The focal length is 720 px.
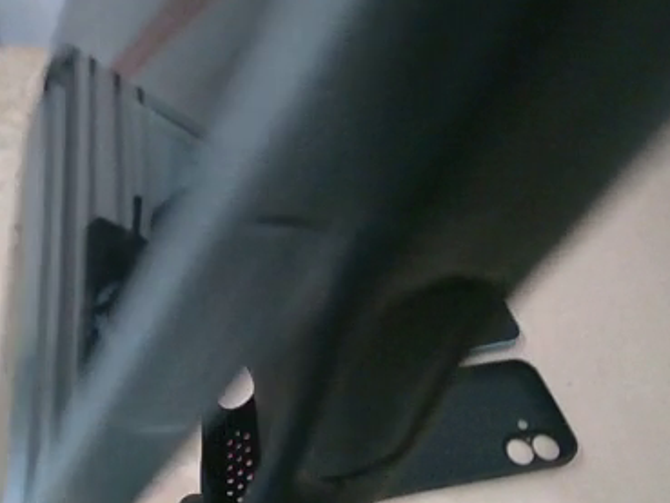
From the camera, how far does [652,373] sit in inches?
20.02

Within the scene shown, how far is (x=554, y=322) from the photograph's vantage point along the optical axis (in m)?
0.52

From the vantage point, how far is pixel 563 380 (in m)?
0.49

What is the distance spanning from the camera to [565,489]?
0.43 meters

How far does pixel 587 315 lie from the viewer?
53.0cm

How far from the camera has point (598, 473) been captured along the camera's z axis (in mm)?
447

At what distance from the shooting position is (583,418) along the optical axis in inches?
18.56

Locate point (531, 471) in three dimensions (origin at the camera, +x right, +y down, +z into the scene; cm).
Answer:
(11.4, 13.0, 43.3)

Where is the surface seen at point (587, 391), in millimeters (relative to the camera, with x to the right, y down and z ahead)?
(162, 92, 486)

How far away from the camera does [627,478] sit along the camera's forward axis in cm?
44.9

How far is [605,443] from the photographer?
0.46 metres
